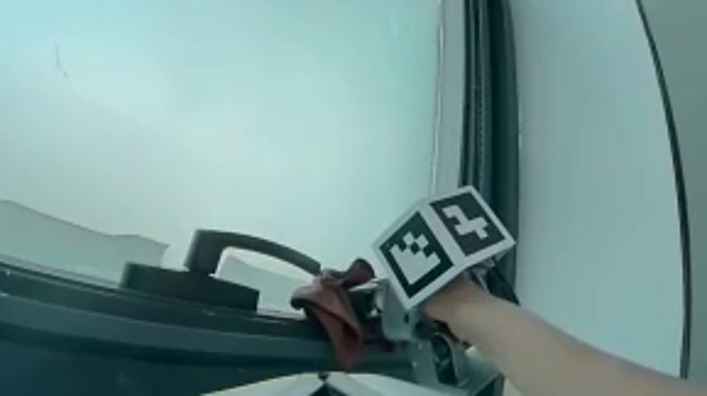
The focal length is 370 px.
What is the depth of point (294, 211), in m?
0.41
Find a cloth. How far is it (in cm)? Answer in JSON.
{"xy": [329, 304], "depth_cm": 35.0}
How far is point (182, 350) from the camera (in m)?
0.23
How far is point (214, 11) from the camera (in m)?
0.35
